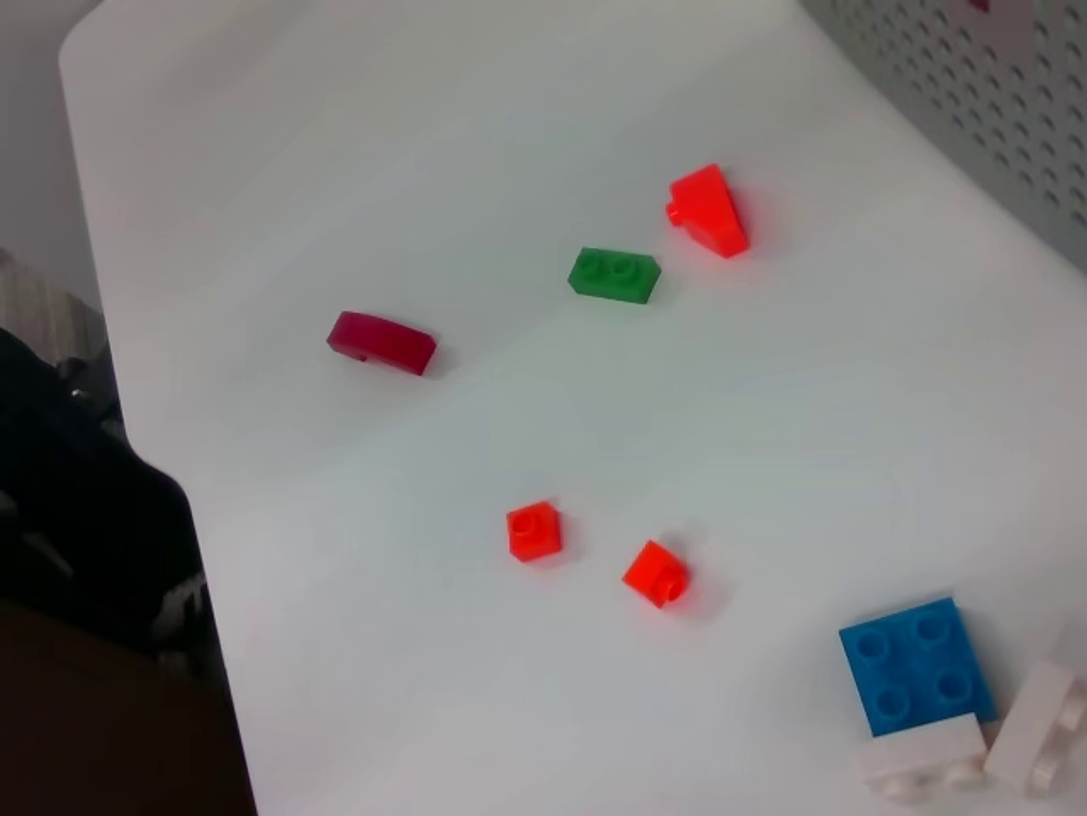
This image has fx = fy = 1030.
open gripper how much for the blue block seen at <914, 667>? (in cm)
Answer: 3 cm
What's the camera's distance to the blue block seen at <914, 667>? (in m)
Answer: 0.27 m
